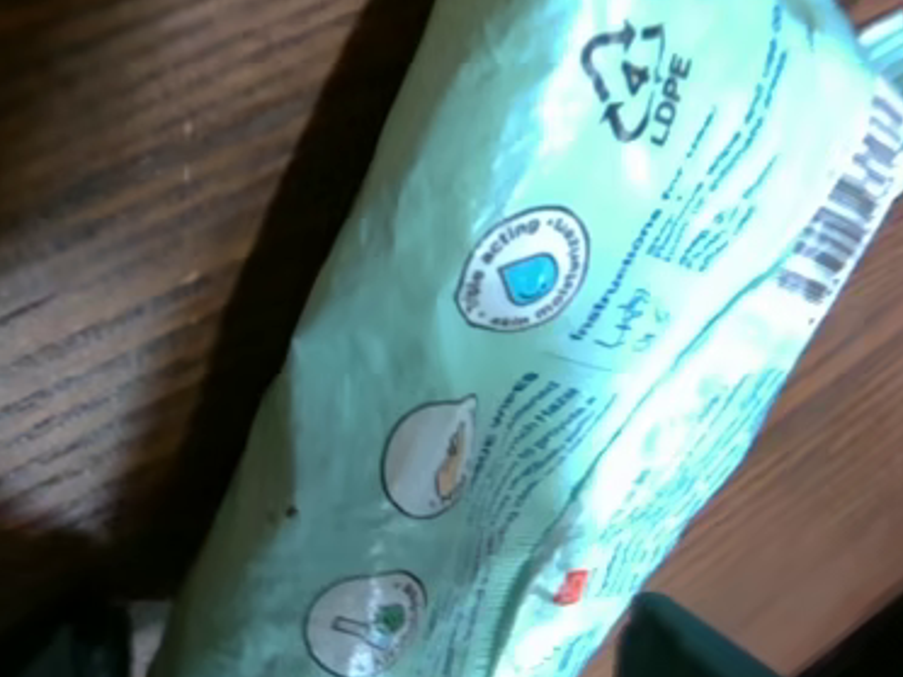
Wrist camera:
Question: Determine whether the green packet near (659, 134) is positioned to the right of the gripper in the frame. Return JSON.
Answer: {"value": true}

